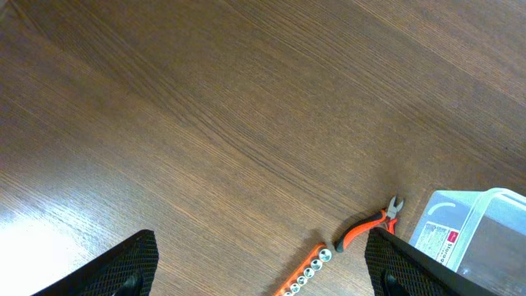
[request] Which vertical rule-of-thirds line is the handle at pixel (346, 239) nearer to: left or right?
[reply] right
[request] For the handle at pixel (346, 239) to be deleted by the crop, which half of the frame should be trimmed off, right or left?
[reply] right
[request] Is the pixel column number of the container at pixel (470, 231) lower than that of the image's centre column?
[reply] no
